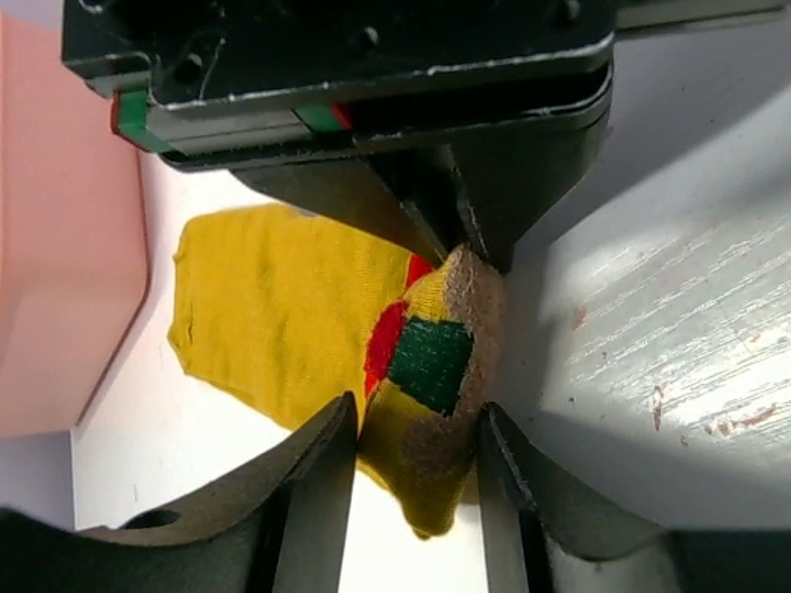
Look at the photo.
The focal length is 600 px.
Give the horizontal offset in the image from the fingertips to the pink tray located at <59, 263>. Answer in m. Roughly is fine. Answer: 0.23 metres left.
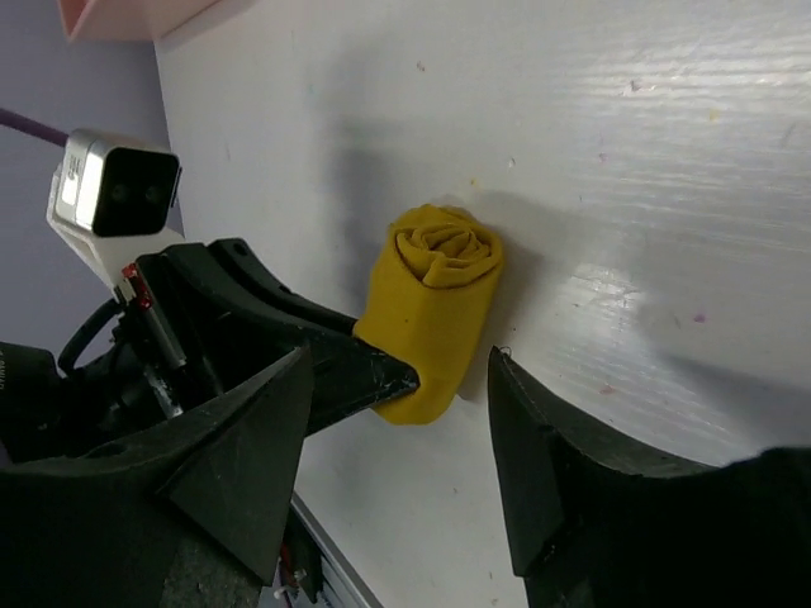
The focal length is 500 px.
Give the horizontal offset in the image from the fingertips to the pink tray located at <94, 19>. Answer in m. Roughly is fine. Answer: 0.26 metres left.
